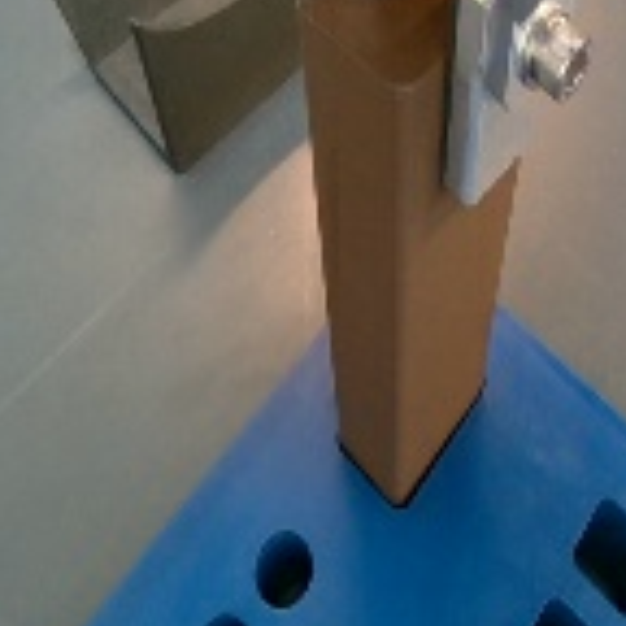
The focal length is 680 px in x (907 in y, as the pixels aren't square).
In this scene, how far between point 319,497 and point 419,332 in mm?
76

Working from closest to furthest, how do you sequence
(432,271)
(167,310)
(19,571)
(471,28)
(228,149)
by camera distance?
(471,28)
(432,271)
(19,571)
(167,310)
(228,149)

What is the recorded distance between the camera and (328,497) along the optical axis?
0.24 meters

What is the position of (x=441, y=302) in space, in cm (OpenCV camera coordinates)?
(3.5, -0.2, 18.1)

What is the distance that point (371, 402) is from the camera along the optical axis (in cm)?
20.7

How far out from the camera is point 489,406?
24.5 cm

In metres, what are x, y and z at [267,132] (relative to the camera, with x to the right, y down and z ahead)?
(-0.024, -0.073, 0.369)

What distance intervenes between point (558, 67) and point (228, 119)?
0.27m

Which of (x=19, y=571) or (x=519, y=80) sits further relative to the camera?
(x=19, y=571)

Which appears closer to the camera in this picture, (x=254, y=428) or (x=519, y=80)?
(x=519, y=80)

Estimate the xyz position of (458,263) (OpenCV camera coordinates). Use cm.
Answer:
(3.9, -1.0, 17.7)

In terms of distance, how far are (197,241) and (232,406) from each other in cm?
7.1

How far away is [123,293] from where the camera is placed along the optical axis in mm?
336

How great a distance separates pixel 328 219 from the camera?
16.9cm

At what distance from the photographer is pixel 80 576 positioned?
28.6 centimetres

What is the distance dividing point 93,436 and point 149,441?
2.5cm

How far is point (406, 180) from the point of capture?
0.14m

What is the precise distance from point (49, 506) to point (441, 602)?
6.59 inches

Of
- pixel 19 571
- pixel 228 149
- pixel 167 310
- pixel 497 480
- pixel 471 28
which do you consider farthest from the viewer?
pixel 228 149

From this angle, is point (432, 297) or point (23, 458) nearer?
point (432, 297)

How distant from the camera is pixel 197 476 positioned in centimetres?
29.7

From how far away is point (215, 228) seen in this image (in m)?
0.35

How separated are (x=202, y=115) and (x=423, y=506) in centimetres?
19.4
